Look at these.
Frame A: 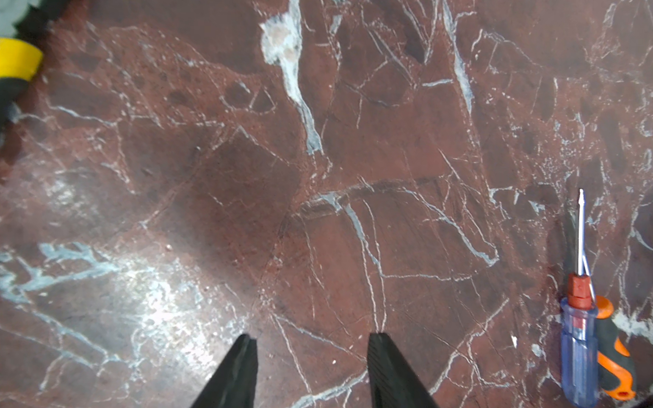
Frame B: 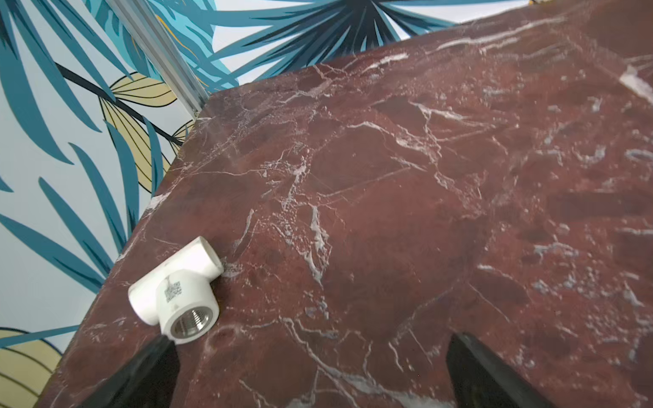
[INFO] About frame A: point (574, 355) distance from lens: 23.2 centimeters
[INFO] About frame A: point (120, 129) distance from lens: 11.9 centimeters
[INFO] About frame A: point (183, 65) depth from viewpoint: 12.3 centimeters
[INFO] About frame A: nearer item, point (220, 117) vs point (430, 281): Point (220, 117)
